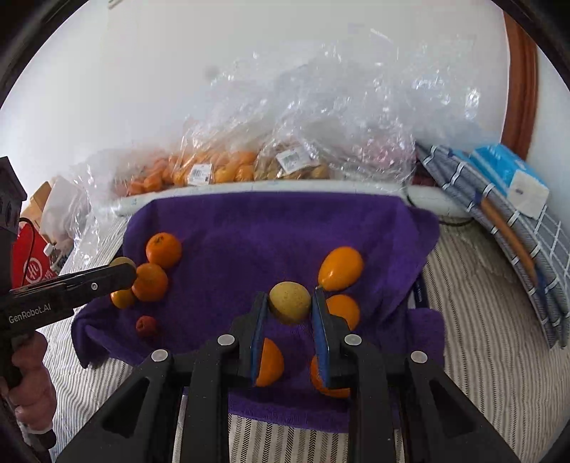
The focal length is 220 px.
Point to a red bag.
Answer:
(32,264)

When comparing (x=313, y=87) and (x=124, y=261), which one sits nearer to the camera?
(x=124, y=261)

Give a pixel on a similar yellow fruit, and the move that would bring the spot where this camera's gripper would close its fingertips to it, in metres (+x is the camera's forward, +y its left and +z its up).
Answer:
(289,303), offset (-0.017, 0.001, 0.004)

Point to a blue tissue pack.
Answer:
[505,171]

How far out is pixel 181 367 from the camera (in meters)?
0.065

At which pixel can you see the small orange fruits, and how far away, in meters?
(341, 268), 0.168 meters

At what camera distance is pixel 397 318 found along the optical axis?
0.146 meters

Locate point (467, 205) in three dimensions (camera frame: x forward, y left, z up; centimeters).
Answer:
(18.9, -20.6, 4.2)

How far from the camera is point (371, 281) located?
178 millimetres

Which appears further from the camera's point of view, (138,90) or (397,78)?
(138,90)

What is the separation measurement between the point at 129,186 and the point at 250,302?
1.048 feet

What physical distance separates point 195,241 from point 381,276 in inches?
8.00

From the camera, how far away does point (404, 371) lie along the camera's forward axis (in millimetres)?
62

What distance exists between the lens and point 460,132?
0.460 ft

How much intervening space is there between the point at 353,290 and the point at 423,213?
110 millimetres

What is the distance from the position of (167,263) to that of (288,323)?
162 millimetres

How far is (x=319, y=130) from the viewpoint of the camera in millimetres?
266

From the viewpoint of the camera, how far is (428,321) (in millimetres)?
122

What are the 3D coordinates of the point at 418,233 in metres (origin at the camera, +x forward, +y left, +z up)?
(0.174, -0.117, 0.008)

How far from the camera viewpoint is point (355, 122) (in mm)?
245

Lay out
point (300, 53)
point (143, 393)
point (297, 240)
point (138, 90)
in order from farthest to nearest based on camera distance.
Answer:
point (138, 90), point (300, 53), point (297, 240), point (143, 393)
